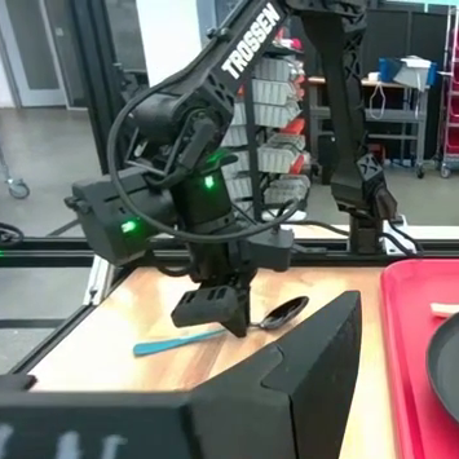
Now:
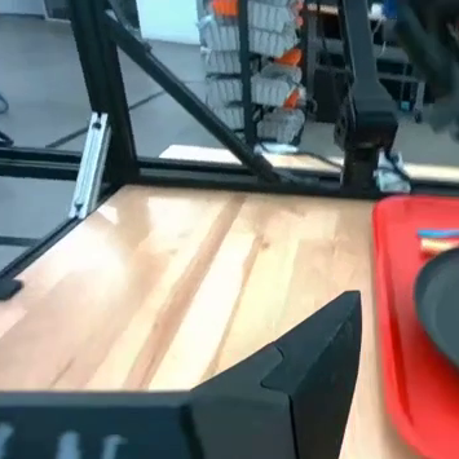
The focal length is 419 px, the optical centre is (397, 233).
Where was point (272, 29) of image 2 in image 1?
[275, 102]
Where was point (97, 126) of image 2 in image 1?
hidden
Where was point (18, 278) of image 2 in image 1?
[31, 373]
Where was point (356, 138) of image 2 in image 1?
[357, 207]
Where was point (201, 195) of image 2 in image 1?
hidden
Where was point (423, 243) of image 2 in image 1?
[433, 307]
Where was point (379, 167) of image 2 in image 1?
[384, 232]
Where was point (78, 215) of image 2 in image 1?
[92, 301]
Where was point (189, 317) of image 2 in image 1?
hidden
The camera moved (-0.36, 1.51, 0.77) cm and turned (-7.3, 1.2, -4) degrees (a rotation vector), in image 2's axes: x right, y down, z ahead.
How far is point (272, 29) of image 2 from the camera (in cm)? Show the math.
Same point in image 1: (275, 102)
Lens distortion: small
Without the rotation = (275, 102) rotated by (7.3, -1.2, 4) degrees = (271, 30)
Parallax in x = 271 - 272 = -1 px, too small to triangulate
Depth by eye: about 216.7 cm
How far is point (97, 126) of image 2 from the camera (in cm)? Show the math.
Same point in image 1: hidden, so can't triangulate
Depth by eye: about 54.9 cm
